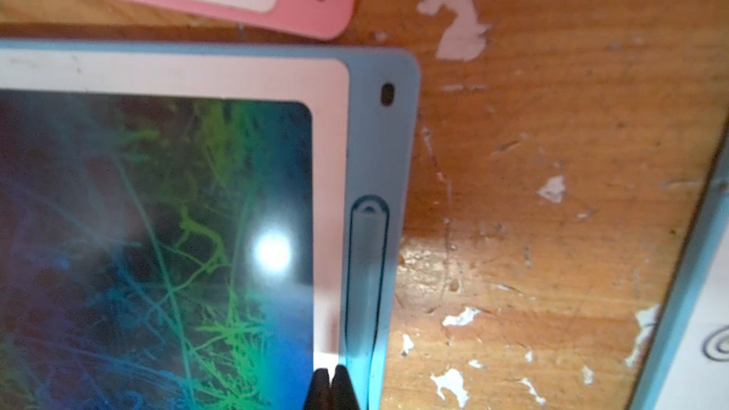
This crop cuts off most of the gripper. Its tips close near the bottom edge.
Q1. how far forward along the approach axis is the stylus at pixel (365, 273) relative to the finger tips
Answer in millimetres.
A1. 11 millimetres more.

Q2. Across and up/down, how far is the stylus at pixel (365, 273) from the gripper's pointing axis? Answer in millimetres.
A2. It's 9 millimetres right and 32 millimetres up in the gripper's frame.

